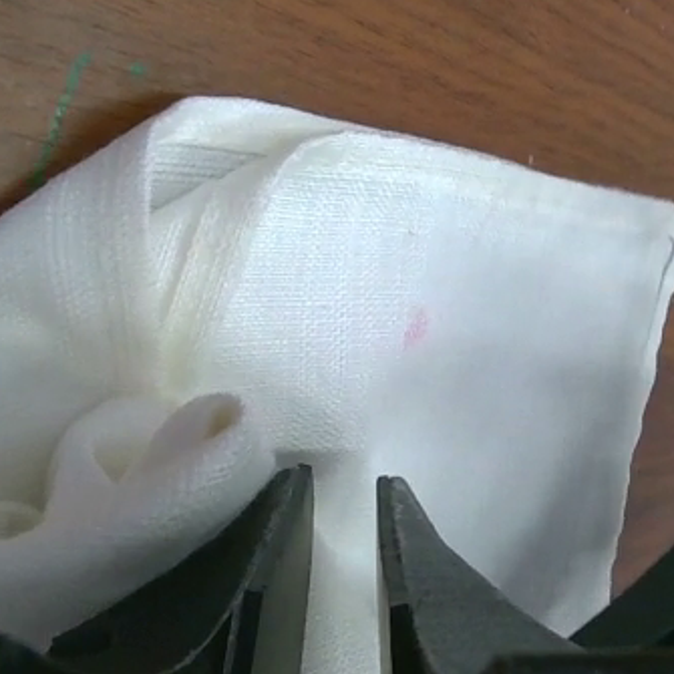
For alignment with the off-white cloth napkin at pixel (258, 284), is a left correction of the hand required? yep
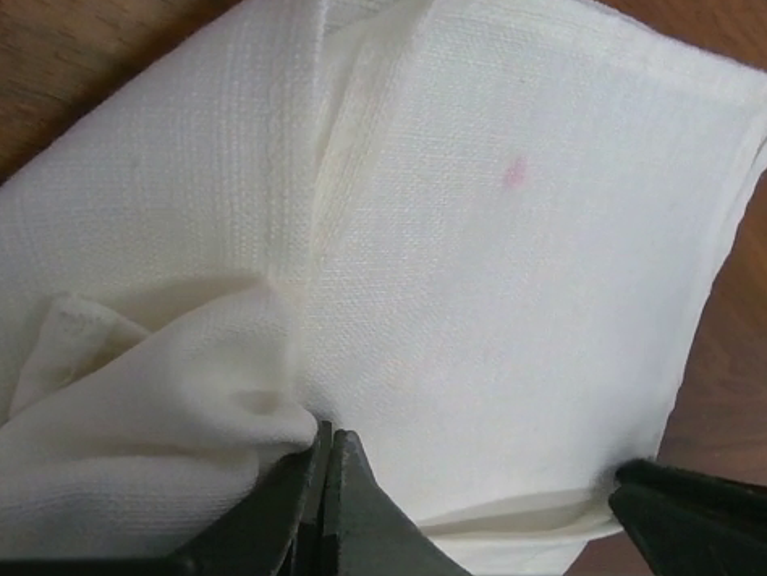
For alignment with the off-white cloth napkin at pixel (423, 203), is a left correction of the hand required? nope
